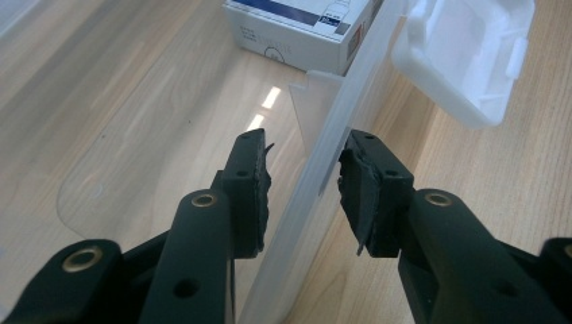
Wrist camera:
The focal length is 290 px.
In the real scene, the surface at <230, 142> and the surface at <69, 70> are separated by 165 millimeters, point to point.
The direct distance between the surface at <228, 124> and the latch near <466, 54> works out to 140 millimeters.
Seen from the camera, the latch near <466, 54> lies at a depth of 118 millimeters.
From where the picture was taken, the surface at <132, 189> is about 192 millimeters away.
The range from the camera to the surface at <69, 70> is 243 millimeters.
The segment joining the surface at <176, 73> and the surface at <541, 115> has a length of 244 millimeters.
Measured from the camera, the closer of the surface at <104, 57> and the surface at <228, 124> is the surface at <228, 124>.
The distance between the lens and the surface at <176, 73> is 224 millimeters.
